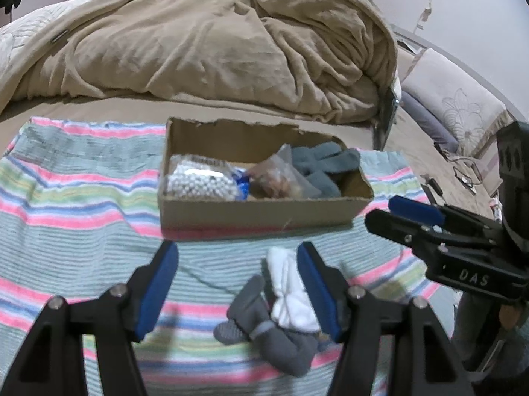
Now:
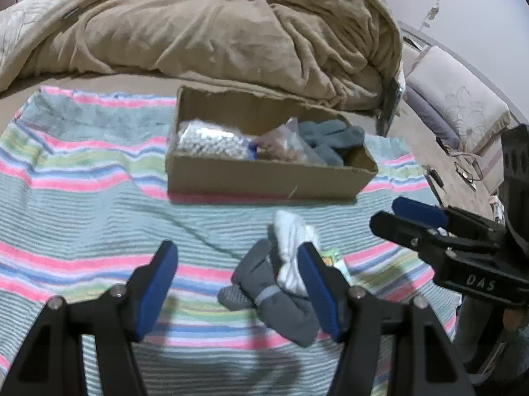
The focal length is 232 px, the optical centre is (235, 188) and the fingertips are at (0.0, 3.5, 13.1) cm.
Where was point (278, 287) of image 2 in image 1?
[272, 322]
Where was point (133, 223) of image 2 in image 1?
[128, 264]
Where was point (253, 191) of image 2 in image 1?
[246, 225]
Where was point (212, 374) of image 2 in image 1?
out of view
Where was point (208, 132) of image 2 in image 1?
[197, 173]
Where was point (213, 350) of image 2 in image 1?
[209, 385]
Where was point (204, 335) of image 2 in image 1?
[200, 369]
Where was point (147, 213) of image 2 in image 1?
[141, 254]
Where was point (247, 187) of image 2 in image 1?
[240, 222]
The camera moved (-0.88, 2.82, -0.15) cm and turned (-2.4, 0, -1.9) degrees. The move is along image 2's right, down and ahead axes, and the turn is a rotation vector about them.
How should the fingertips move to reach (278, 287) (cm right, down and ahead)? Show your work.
Match in image 1: (272, 322)
Lens distortion: too large to triangulate
Estimated depth ~ 18.8 cm
Right of the camera ~ 3.7 cm
Down from the camera ~ 8.7 cm
Offset = (right, down, depth) - fingertips = (3.7, 8.7, 18.8) - (0.0, 3.5, 13.1) = (3.7, 5.2, 5.7) cm
Between the fingers? no
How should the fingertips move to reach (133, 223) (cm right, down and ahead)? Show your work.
Match in image 1: (128, 264)
Lens distortion: too large to triangulate
Estimated depth ~ 19.9 cm
Right of the camera ~ -9.5 cm
Down from the camera ~ 3.2 cm
Offset = (right, down, depth) - fingertips = (-9.5, 3.2, 19.9) - (0.0, 3.5, 13.1) = (-9.5, -0.3, 6.8) cm
Between the fingers? no
